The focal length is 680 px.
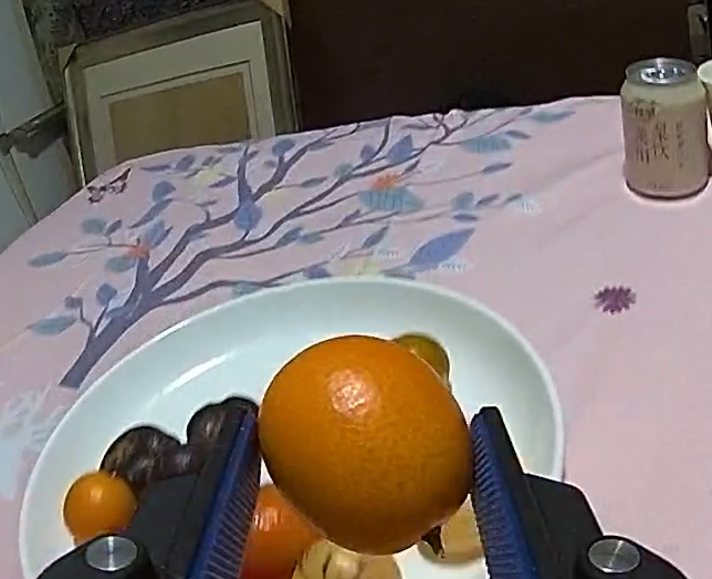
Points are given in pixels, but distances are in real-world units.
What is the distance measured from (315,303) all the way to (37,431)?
0.200 m

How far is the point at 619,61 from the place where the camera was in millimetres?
1216

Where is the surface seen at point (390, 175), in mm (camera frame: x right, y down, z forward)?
(30, -99, 591)

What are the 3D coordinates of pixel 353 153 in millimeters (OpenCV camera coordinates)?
(-3, -130, 646)

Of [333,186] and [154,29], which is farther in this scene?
[154,29]

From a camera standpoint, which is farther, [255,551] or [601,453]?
[601,453]

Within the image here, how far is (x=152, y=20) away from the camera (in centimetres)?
160.0

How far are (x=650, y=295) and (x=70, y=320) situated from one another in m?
0.423

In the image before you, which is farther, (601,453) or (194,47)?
(194,47)

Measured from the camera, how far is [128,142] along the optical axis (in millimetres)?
1566

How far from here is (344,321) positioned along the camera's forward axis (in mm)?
390

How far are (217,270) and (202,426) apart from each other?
0.213m

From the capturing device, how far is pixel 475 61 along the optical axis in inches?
51.50

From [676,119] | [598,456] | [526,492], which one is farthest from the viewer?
[676,119]

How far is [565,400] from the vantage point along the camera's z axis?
327 mm

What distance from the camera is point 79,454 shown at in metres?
0.337

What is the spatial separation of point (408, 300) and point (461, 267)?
89mm

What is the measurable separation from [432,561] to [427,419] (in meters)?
0.174

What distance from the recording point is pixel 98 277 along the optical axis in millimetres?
562

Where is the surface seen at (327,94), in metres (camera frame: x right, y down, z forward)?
(-0.062, -0.420, 1.436)

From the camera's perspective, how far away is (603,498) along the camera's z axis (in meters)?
0.269

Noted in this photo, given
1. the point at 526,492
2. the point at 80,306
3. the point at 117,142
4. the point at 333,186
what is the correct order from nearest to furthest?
the point at 526,492 → the point at 80,306 → the point at 333,186 → the point at 117,142

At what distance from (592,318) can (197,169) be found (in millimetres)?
483
